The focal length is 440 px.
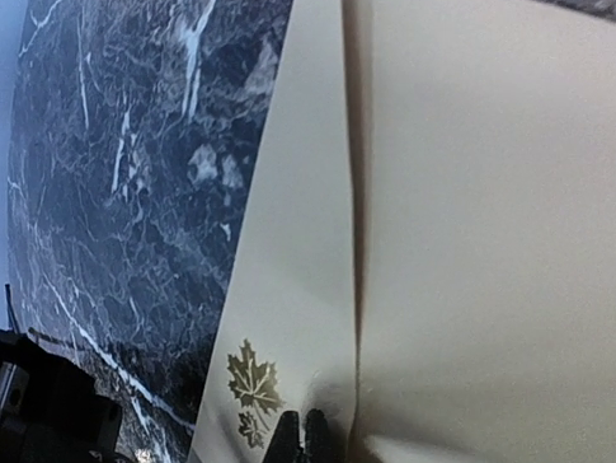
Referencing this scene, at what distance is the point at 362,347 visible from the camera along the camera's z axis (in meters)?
0.088

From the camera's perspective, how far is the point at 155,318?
0.522ft

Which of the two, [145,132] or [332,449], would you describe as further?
[145,132]

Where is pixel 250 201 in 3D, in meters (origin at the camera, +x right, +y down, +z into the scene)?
(-0.015, -0.008, 0.112)

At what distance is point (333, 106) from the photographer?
0.090 m

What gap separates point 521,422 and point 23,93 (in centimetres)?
49.7

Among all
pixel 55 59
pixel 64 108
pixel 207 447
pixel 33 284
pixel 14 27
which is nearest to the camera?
pixel 207 447

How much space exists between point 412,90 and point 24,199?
425mm

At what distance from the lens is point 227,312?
0.400 feet

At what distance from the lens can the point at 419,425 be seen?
3.11 inches

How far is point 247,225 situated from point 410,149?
0.051 m

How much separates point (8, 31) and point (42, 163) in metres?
0.295

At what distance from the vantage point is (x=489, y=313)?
0.227 feet

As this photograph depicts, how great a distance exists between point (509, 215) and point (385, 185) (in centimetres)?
2.6

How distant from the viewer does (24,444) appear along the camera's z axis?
92mm

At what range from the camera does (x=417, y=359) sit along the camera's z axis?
0.079 m

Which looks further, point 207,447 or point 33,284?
point 33,284

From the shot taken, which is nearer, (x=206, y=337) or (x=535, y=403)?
(x=535, y=403)

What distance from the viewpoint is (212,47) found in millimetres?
122

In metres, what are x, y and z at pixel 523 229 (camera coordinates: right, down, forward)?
(0.035, 0.000, 0.064)

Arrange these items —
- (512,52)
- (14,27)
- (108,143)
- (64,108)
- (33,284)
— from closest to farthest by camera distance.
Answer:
(512,52) → (108,143) → (64,108) → (33,284) → (14,27)

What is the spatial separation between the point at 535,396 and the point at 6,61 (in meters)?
0.620

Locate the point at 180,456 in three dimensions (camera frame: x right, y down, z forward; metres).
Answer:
(-0.052, 0.093, 0.159)
